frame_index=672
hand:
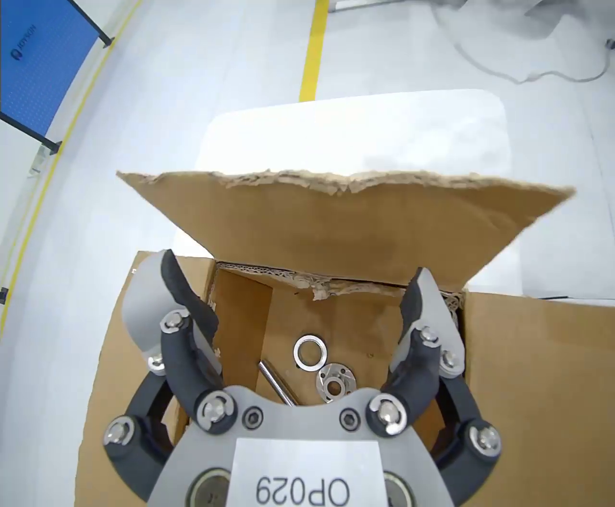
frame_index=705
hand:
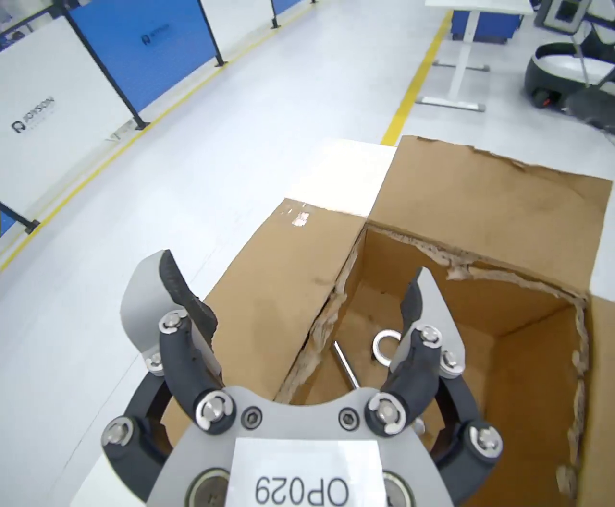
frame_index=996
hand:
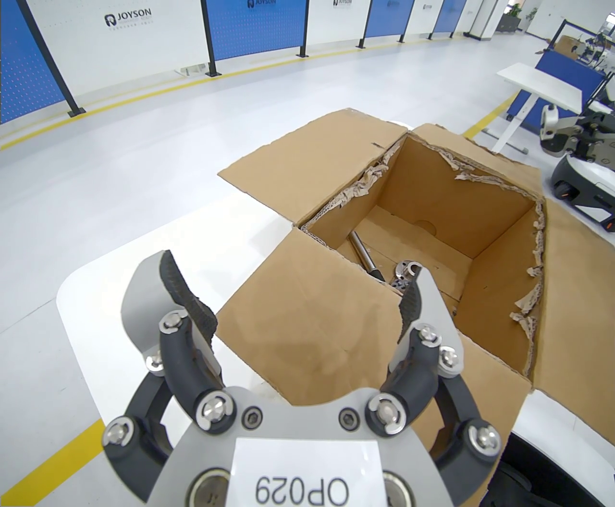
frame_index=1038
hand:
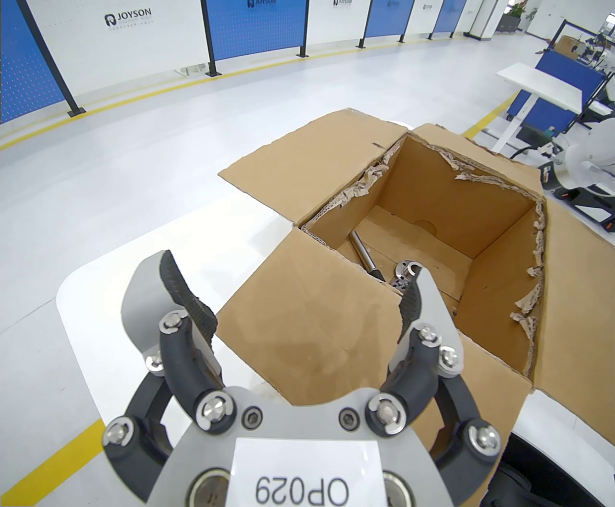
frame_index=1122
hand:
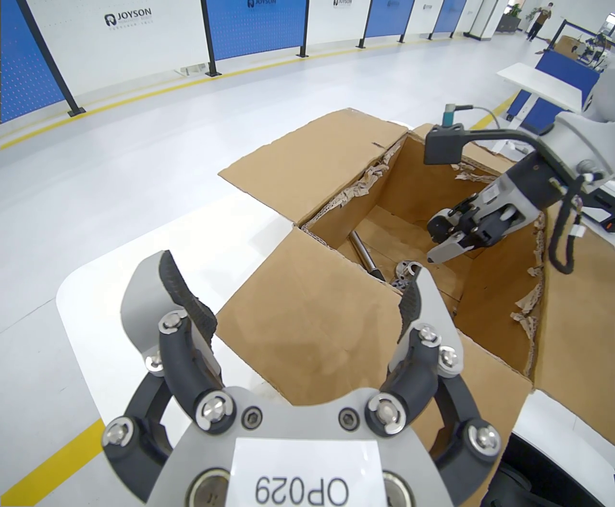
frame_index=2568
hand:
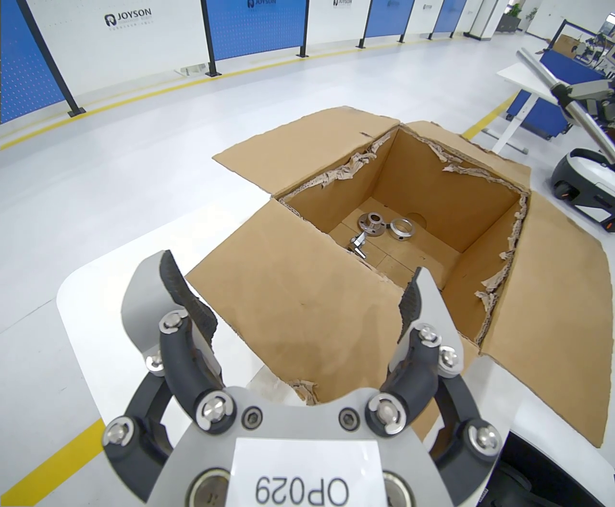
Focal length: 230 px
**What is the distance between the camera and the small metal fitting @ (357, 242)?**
405 millimetres

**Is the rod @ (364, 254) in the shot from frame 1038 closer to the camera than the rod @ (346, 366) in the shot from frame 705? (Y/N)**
N

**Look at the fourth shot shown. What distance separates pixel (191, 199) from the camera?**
1387 millimetres

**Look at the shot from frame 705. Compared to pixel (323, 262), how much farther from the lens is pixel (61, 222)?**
1531 millimetres

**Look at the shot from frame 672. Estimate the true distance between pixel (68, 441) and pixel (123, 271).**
1064 millimetres

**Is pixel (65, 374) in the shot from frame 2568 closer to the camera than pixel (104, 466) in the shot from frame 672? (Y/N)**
N

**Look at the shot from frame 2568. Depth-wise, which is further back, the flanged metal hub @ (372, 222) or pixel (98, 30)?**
pixel (98, 30)

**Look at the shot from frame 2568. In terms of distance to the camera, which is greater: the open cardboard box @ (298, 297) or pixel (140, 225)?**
pixel (140, 225)

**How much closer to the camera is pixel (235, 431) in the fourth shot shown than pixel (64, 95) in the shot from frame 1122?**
1696 millimetres

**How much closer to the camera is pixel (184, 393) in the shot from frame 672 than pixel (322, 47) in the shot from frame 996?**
3258 millimetres

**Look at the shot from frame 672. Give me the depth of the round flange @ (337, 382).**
326 millimetres

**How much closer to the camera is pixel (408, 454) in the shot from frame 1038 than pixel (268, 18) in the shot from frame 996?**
2442 millimetres

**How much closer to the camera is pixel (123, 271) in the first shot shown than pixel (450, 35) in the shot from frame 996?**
3097 millimetres

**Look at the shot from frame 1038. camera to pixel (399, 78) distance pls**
2870 millimetres

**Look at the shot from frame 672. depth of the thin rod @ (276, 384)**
343 millimetres

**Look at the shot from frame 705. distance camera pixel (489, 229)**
254 millimetres

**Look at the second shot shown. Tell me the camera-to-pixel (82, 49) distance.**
1729 millimetres

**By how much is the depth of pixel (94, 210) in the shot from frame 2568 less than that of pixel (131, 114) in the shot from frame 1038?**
629 millimetres

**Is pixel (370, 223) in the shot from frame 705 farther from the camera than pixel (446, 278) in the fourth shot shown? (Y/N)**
N

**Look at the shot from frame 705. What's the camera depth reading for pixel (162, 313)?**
80 millimetres

